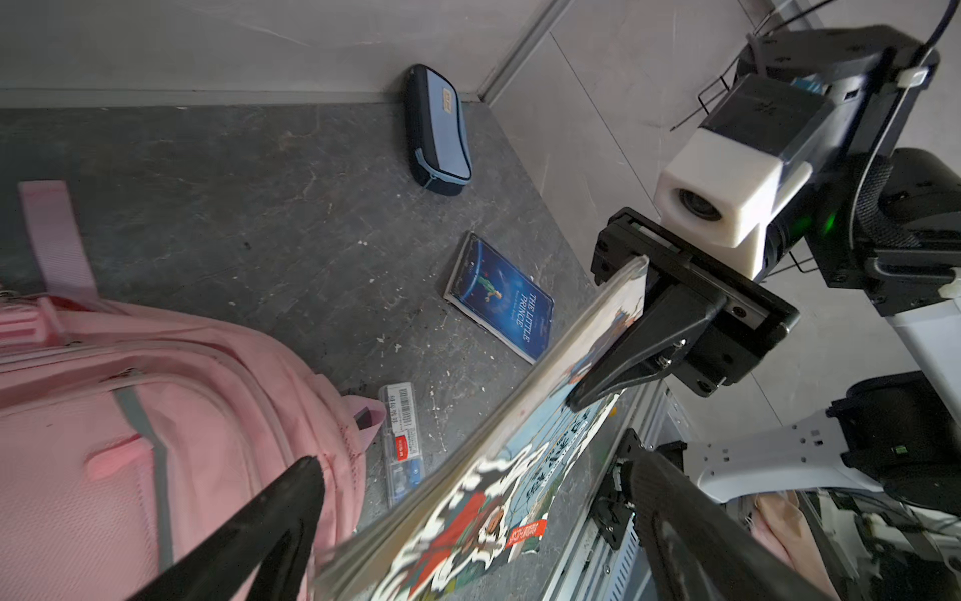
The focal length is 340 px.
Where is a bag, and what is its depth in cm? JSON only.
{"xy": [442, 168], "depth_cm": 54.6}
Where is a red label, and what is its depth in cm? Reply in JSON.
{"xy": [522, 533], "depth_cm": 24.4}
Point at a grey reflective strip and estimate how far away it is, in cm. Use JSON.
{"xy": [125, 395], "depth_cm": 22.2}
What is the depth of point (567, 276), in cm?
73.7
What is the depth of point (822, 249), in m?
0.207
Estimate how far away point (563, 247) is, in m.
0.769
